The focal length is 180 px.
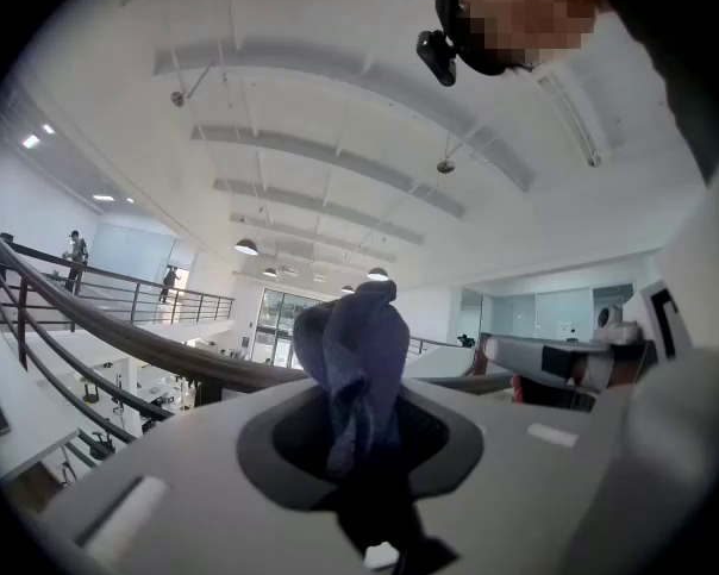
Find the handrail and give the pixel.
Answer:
(147,344)

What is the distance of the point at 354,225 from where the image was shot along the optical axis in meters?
3.650

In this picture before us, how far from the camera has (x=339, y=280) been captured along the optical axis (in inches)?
237.38

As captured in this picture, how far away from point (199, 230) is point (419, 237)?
14.732 ft

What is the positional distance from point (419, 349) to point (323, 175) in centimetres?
345.7

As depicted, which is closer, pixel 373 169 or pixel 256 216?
pixel 373 169

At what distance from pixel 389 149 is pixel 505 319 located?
389.8 centimetres

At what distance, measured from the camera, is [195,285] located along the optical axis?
3.207m

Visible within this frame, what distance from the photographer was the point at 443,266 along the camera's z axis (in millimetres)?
3017

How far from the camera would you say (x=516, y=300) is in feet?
10.124

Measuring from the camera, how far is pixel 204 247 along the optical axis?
3.073m

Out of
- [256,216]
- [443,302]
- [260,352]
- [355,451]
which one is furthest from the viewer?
[260,352]

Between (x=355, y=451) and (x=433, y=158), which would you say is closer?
(x=355, y=451)

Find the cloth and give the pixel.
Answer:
(358, 366)

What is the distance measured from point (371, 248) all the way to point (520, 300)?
3591 millimetres

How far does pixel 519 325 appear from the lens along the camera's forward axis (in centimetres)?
291.2

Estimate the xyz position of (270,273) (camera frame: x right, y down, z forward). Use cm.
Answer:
(-245.6, -40.2, 468.4)

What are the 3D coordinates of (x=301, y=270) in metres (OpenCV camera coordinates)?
(-1.885, -0.549, 5.704)

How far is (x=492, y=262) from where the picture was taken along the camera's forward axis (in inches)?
81.89
